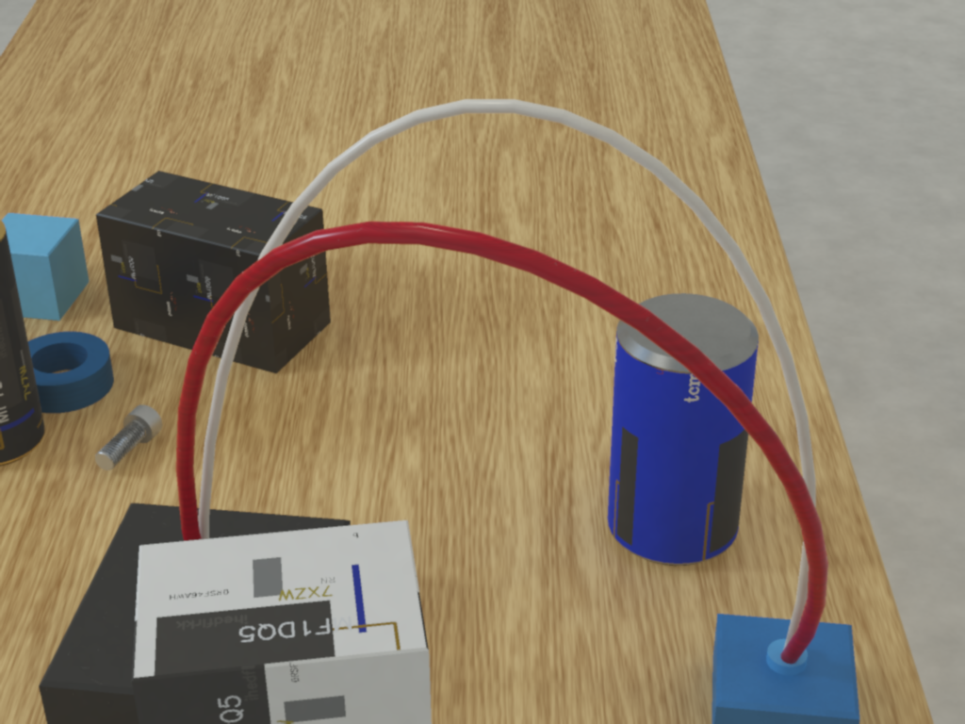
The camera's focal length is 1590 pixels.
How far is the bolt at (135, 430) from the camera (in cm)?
89.7
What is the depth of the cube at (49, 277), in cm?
99.0
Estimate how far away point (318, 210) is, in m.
0.927
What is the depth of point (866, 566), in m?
0.784
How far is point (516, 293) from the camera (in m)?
1.002
